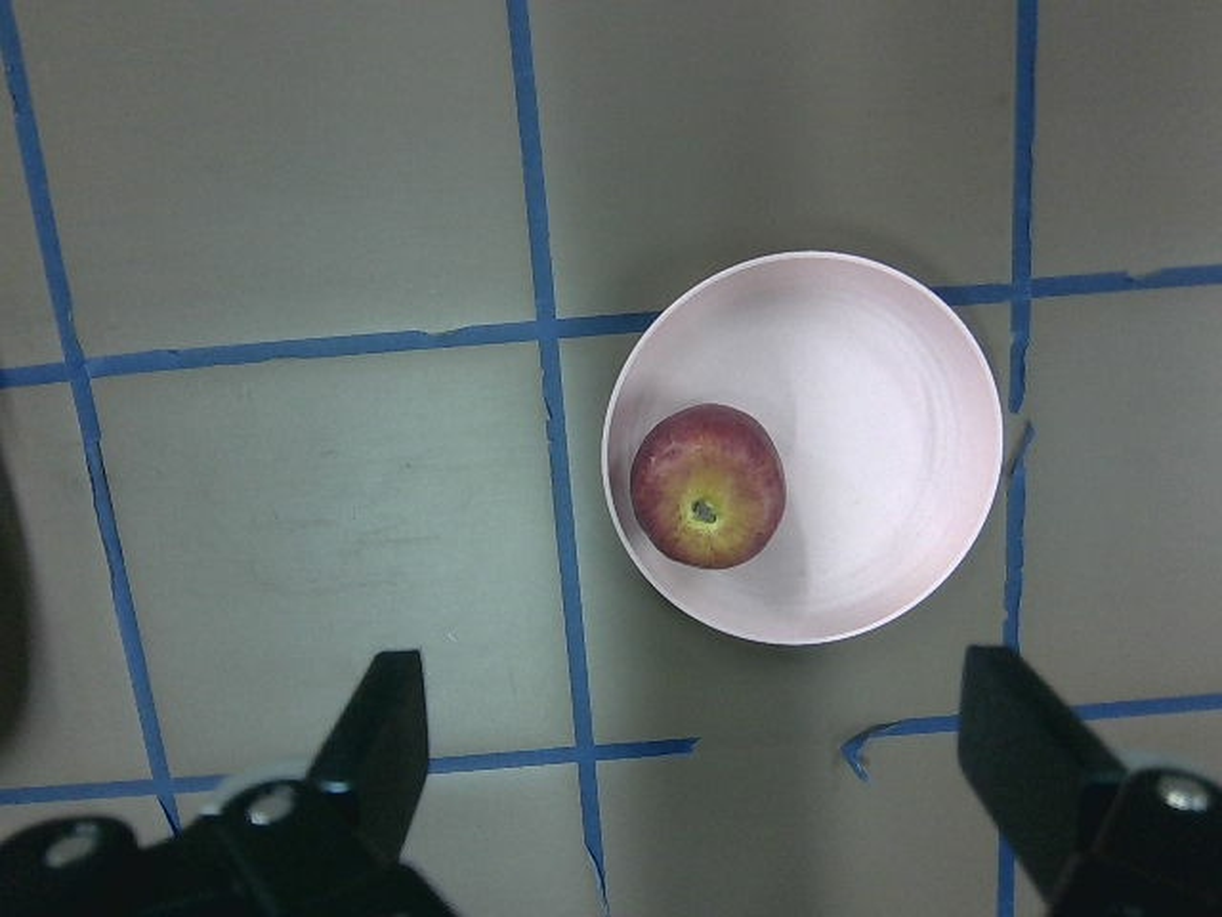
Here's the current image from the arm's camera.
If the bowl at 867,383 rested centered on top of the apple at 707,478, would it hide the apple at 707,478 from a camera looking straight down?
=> yes
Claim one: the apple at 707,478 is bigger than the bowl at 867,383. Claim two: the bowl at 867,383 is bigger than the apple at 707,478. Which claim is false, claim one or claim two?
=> claim one
